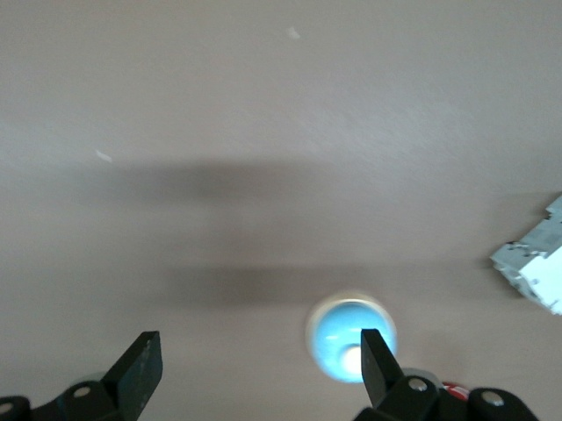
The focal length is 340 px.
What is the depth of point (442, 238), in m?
0.25
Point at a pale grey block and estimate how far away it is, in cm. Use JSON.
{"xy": [536, 264], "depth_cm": 21.7}
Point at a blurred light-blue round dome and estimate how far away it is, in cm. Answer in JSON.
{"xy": [350, 338], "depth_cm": 23.8}
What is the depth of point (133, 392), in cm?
12.1
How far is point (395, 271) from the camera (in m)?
0.26
